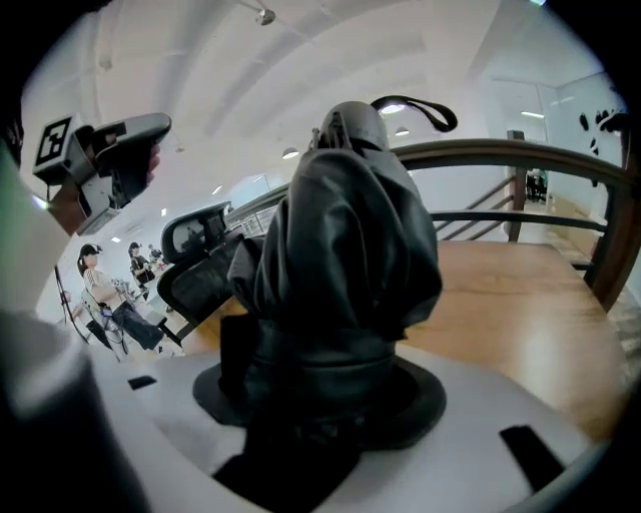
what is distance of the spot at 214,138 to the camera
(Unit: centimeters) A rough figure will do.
Looks like 287 centimeters.
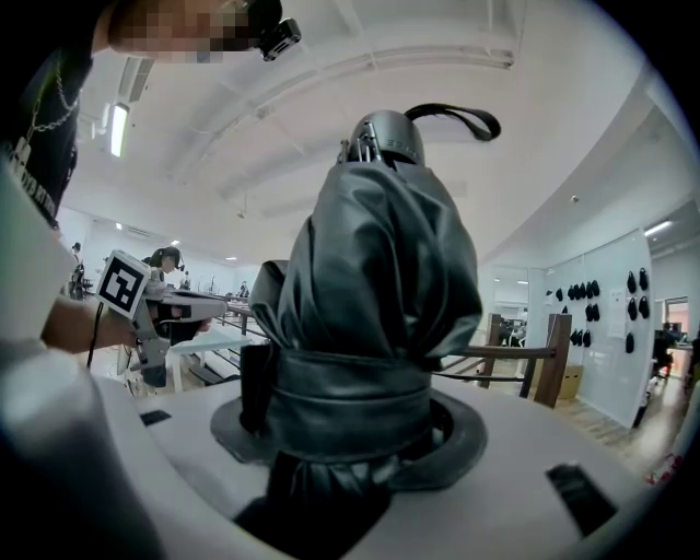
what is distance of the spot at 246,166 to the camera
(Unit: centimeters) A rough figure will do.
Looks like 232 centimeters.
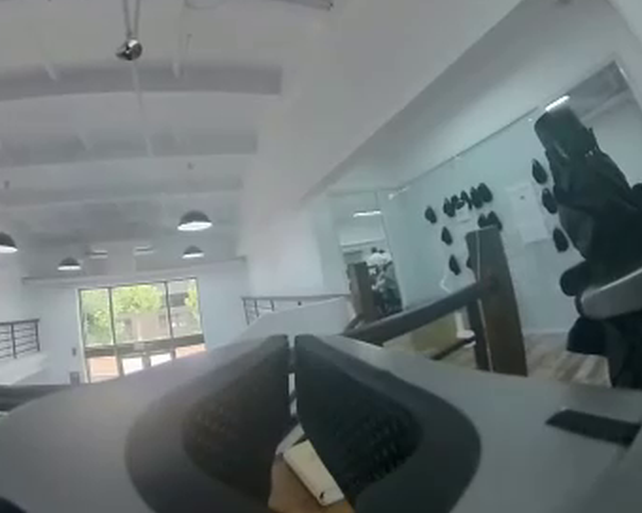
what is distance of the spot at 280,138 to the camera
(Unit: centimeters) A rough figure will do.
Looks like 345 centimeters.
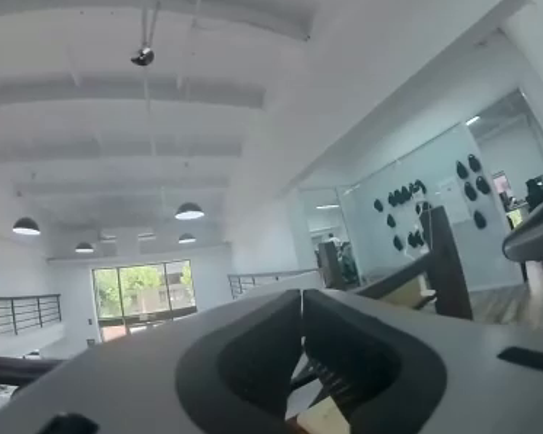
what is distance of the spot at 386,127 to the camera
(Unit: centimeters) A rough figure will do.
Looks like 277 centimeters.
